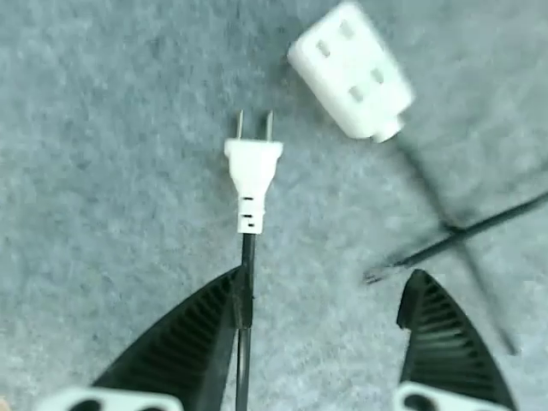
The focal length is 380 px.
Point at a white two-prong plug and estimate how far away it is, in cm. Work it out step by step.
Position in the image: (253, 175)
Endpoints: (229, 172), (275, 172)
Size in the image = 275 - 229 = 46 px
Real size ≈ 1.9 cm
Depth = focal length * real size / size in the image = 380 * 1.9 / 46 = 15.7 cm
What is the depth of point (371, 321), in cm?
19.0
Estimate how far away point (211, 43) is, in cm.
16.1
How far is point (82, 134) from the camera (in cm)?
15.9
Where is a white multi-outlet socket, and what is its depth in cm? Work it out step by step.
Position in the image: (353, 70)
Endpoints: (315, 23), (397, 131)
Size in the image = sqrt((397 - 315)^2 + (131 - 23)^2) = 136 px
Real size ≈ 5.5 cm
Depth = focal length * real size / size in the image = 380 * 5.5 / 136 = 15.4 cm
